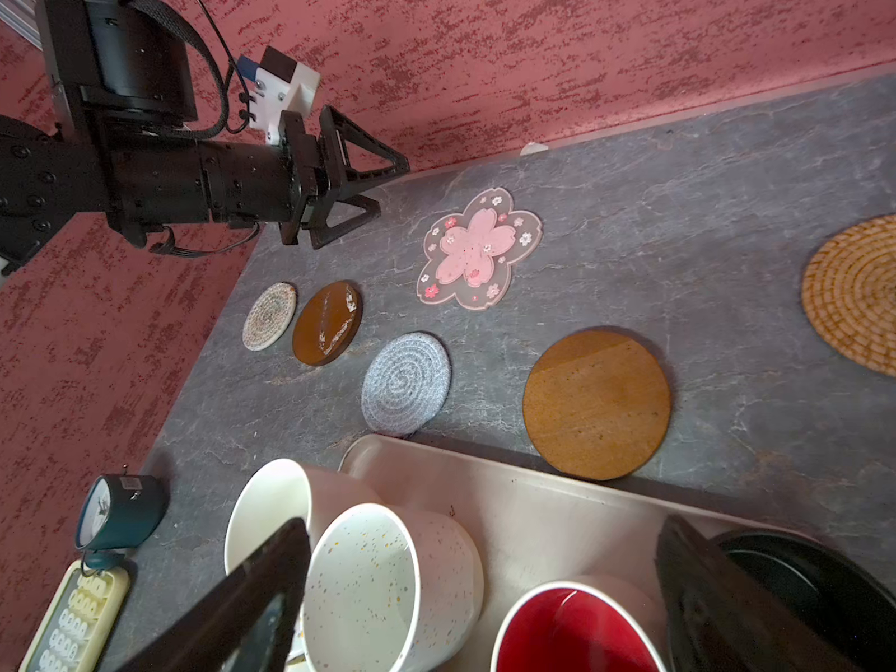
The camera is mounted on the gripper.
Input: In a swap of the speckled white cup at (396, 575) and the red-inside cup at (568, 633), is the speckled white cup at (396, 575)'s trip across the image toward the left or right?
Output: right
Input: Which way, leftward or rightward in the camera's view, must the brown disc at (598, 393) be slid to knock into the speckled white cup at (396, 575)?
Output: leftward
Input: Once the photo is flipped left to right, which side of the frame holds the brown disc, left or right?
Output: left
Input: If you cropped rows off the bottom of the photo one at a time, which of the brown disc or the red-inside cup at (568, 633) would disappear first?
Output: the red-inside cup
